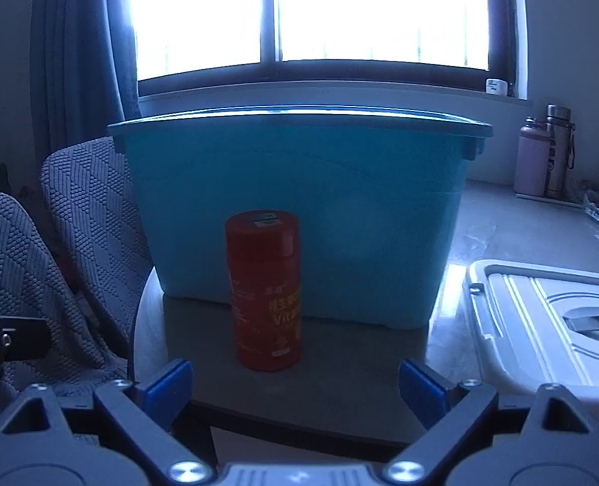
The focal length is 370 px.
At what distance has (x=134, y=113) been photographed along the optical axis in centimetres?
107.3

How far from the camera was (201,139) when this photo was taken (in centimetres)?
26.8

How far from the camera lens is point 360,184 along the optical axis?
0.256 meters

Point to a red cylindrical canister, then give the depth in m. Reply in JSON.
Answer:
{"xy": [265, 289], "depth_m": 0.239}

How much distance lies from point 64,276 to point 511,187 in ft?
3.673

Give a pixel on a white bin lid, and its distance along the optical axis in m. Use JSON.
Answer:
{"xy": [577, 334], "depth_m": 0.267}

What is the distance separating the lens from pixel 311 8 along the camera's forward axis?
3.380ft

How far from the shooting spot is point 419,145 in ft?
0.762

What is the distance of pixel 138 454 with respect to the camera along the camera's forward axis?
0.186 feet

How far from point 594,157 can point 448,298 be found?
0.842 metres

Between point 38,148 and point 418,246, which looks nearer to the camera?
point 418,246

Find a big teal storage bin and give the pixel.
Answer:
(296,209)

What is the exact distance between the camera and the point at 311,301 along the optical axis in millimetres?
314

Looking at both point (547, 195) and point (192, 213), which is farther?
point (547, 195)

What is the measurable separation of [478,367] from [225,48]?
121.7 cm

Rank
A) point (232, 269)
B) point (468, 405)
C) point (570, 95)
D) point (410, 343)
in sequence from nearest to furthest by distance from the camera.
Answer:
point (468, 405), point (232, 269), point (410, 343), point (570, 95)

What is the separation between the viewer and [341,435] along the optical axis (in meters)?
0.210

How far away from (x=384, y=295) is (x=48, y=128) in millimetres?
1241

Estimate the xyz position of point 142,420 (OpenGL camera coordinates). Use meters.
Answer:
(-0.033, -0.037, -0.067)

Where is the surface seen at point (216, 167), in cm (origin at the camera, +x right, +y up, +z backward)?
(-6.3, 5.8, -27.8)
